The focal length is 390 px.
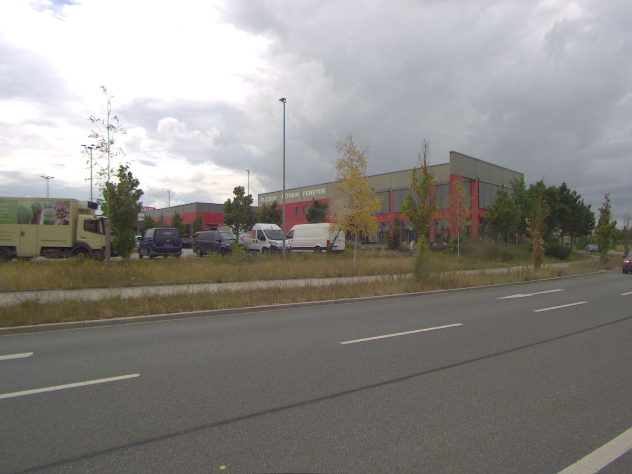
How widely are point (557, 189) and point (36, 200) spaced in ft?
189

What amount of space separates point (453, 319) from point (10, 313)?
28.0 ft

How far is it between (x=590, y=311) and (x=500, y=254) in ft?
92.0

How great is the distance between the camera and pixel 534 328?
282 inches

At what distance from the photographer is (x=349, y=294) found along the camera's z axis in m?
11.5

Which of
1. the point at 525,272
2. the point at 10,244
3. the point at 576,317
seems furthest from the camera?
the point at 10,244

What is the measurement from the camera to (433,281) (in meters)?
14.7

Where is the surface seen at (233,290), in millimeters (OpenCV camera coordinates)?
(-2552, 1592, 11854)

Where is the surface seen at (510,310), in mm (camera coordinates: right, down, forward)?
(4431, 1615, 9092)

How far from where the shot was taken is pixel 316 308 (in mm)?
9265

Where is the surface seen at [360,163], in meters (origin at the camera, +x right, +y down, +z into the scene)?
(2.40, -3.91, 21.64)

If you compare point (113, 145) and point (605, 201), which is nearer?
point (113, 145)

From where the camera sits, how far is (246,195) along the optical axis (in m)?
24.6

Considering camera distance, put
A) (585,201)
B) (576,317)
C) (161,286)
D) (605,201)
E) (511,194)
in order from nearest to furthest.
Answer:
(576,317)
(161,286)
(605,201)
(511,194)
(585,201)

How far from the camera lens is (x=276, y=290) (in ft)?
40.5

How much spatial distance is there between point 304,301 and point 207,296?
8.23 ft

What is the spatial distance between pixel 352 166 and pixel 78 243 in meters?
15.8

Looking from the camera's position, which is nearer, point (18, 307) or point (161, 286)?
point (18, 307)

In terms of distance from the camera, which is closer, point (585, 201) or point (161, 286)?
point (161, 286)

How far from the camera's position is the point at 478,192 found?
169 ft

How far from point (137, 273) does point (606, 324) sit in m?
13.5

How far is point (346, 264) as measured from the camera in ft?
70.3

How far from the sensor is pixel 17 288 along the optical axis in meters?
11.1
